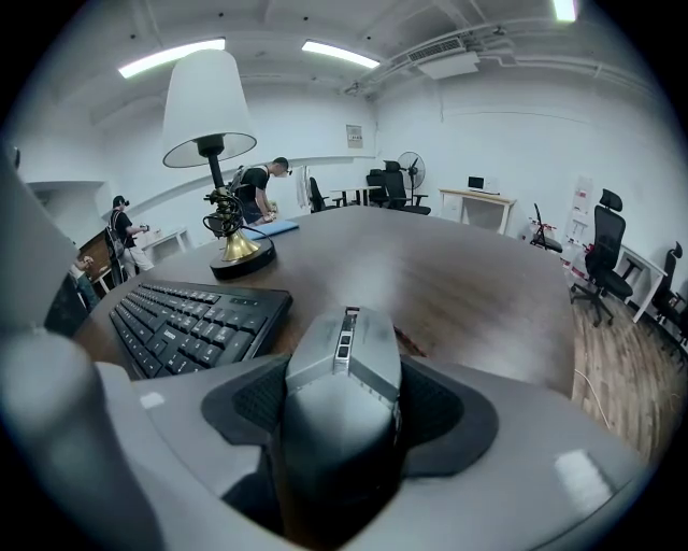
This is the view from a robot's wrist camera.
1. Camera-to-point (471, 236) range?
Approx. 32.9 cm
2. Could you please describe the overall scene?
A wide-angle view looks across a dark tabletop in a white-walled room, with a grey mouse held between the gripper's fingers in the foreground. A black keyboard and a lamp are on the left side of the table. People are working in the background on the left, while office chairs and desks stand along the far and right sides of the room.
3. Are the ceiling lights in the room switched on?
Yes, they are lit.
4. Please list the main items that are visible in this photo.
The photo shows a computer mouse, a keyboard, a table lamp, a flat blue item, office chairs, desks, a laptop, a fan and several people.
5. Estimate the camera's range to the person located at (263, 182).
Approx. 181.2 cm
6. quick q: point (198, 287) farther from cam than point (220, 213)?
No
7. Under 40 cm from the camera, point (436, 278)?
Yes
